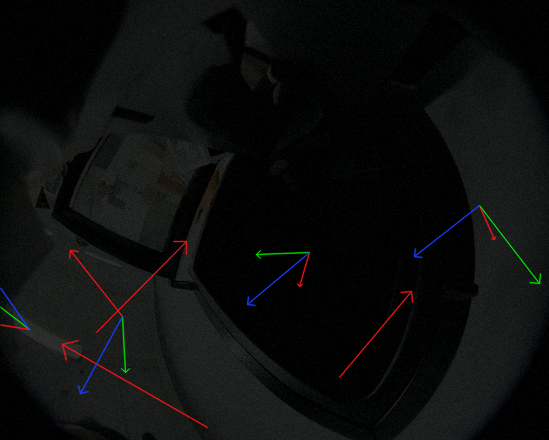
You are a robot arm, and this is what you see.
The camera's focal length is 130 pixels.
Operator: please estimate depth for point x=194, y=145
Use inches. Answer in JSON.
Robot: {"estimate_in": 5.4}
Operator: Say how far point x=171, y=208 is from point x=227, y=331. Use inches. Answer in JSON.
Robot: {"estimate_in": 10.7}
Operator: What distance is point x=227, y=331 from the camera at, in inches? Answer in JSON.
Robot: {"estimate_in": 4.5}
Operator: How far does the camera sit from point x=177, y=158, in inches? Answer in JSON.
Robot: {"estimate_in": 6.1}
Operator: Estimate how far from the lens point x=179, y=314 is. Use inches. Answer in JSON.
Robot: {"estimate_in": 40.8}
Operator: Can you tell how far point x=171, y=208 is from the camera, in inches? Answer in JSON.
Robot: {"estimate_in": 9.9}
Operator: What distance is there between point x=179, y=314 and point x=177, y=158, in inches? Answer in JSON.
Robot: {"estimate_in": 64.3}
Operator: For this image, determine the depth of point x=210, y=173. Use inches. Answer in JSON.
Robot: {"estimate_in": 10.7}
